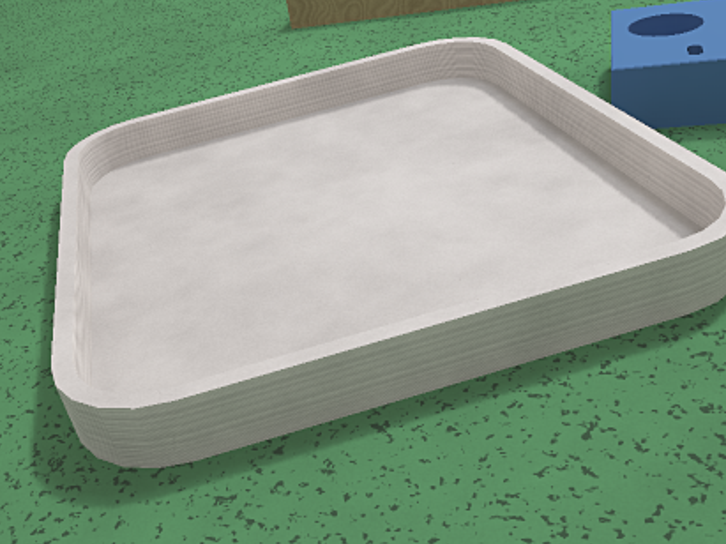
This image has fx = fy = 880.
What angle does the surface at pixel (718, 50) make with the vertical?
approximately 89 deg
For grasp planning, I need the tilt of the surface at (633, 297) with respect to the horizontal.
approximately 90 deg
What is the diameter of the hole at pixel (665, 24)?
approximately 30 millimeters
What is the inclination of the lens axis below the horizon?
approximately 30 deg
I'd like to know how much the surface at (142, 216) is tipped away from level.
approximately 0 deg
